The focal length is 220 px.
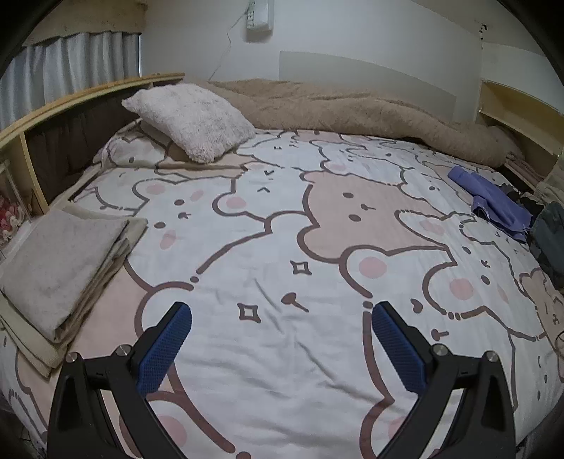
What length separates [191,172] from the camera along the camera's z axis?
52.9 cm

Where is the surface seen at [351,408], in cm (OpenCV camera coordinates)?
(6.9, 15.9, 15.2)

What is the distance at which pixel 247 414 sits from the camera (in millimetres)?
149

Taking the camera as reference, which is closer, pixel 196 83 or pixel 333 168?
pixel 333 168

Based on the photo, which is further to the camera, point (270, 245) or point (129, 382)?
point (270, 245)

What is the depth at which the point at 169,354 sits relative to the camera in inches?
3.13

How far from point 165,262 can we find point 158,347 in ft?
0.836

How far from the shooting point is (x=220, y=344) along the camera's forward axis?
20.5 cm

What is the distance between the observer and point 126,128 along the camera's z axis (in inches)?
21.74

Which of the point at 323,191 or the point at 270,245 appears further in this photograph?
the point at 323,191

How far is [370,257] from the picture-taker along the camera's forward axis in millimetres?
309

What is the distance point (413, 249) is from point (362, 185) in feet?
0.746

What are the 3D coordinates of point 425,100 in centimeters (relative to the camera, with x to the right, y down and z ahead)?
(87.4, -84.6, 86.4)

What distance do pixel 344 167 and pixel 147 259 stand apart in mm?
531

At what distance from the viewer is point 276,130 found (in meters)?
0.830

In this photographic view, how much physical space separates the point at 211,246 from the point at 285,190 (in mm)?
215

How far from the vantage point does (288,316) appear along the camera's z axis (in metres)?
0.236

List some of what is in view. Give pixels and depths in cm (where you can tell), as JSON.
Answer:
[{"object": "wooden headboard shelf", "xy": [71, 102]}, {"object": "rolled tan blanket", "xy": [353, 113], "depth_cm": 78.4}, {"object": "fluffy pillow", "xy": [190, 120], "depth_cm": 50.0}, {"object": "purple garment", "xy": [494, 205]}, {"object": "bear-print sheet", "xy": [282, 230], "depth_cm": 35.8}]
